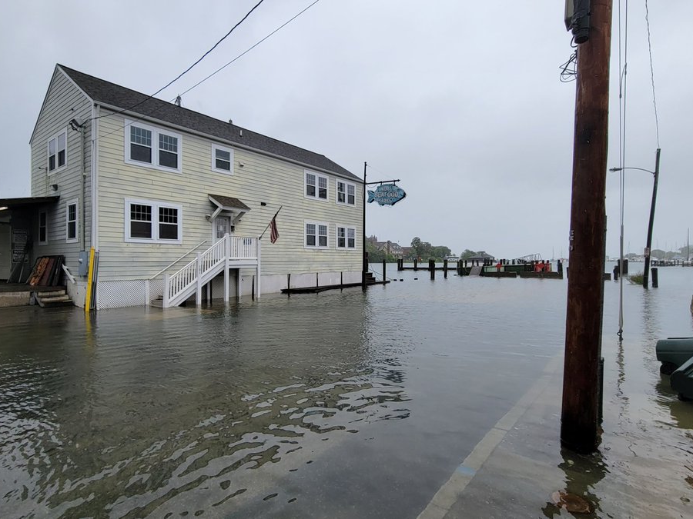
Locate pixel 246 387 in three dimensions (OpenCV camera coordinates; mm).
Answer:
(-1365, 1731, 5463)

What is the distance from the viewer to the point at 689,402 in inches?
210

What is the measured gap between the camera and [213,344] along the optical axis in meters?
8.25

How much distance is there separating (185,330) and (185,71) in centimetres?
707

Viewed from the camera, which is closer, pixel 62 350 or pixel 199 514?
pixel 199 514

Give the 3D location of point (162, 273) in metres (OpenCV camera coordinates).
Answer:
(-7.05, 0.53, 15.29)

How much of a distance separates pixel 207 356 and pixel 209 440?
11.6 ft

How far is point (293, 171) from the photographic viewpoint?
21.9 meters

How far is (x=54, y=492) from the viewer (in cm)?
290

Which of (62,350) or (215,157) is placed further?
(215,157)

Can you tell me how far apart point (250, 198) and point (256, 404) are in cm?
1551

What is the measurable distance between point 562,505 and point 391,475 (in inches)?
46.9

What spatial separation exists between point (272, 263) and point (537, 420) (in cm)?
1708

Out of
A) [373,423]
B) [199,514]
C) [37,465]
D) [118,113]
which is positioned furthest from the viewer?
[118,113]

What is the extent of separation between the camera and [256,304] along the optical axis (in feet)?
51.7

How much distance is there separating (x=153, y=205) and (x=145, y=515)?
14.3m

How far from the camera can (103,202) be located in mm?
13549

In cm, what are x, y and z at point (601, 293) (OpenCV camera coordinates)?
(219, 29, 374)

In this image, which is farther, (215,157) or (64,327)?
(215,157)

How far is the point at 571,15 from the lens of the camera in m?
3.73

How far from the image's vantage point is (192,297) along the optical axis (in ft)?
52.9

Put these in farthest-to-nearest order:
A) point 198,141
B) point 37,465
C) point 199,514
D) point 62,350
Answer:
point 198,141 > point 62,350 > point 37,465 > point 199,514

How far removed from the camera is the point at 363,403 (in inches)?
198
